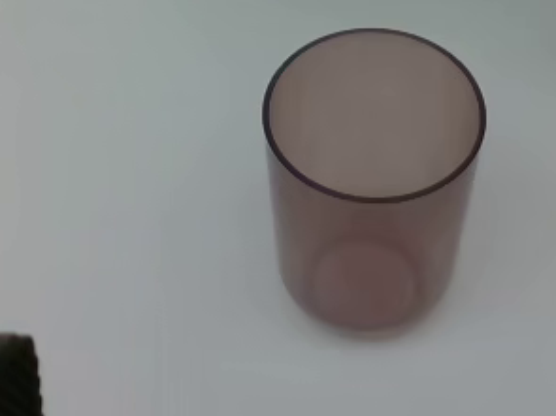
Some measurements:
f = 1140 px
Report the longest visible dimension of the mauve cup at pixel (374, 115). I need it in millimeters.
106

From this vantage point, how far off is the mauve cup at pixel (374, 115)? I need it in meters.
0.400

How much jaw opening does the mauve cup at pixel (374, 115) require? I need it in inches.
2.5

